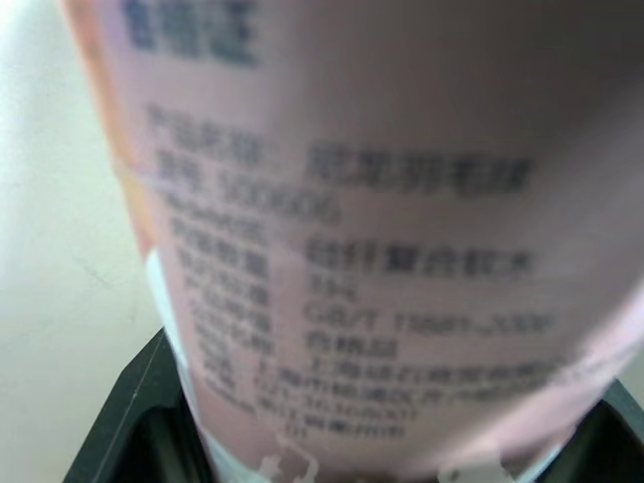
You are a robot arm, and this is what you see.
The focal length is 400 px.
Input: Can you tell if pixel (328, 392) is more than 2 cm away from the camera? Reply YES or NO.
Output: YES
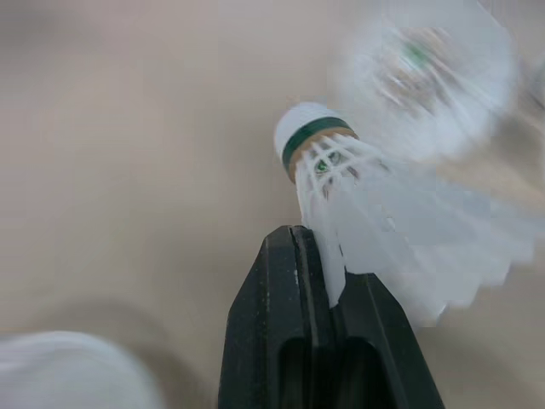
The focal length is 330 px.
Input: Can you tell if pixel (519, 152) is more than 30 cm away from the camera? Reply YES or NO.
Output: NO
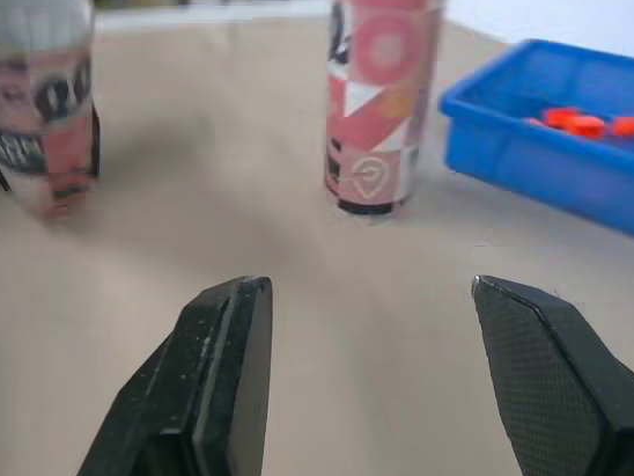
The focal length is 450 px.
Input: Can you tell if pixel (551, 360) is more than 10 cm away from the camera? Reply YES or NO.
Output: NO
